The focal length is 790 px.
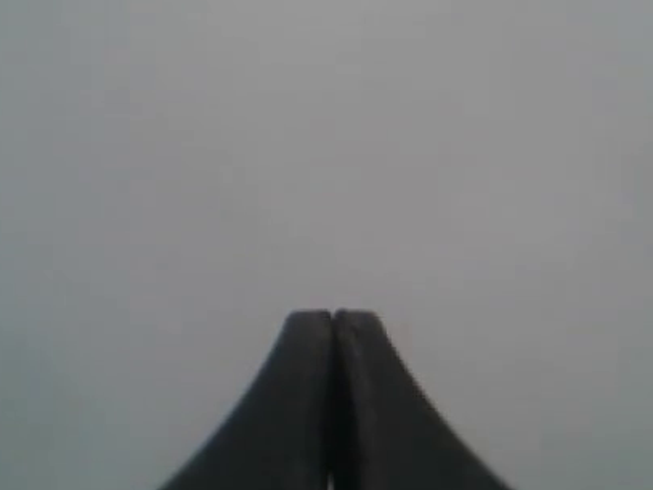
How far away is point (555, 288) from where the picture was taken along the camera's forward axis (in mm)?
615

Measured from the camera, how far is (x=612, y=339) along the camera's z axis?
62.6 cm

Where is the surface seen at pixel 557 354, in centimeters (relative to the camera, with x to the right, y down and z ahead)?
(18.0, 8.4, 62.8)

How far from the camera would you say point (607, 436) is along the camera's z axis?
64.5 centimetres

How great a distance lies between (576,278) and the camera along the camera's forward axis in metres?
0.61

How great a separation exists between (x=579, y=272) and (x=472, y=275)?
0.270 feet

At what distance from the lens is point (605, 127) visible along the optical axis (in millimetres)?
588

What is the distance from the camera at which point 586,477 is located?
65.3 centimetres

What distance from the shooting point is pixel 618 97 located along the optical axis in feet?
1.91

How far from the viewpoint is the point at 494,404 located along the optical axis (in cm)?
63.7

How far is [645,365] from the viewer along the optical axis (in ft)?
2.07

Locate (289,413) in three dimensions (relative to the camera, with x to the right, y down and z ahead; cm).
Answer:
(-0.4, 1.8, 8.9)

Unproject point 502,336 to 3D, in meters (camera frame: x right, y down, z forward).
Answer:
(0.137, 0.070, 0.624)

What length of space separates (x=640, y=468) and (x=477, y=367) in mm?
155

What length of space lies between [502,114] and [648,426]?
0.896 ft
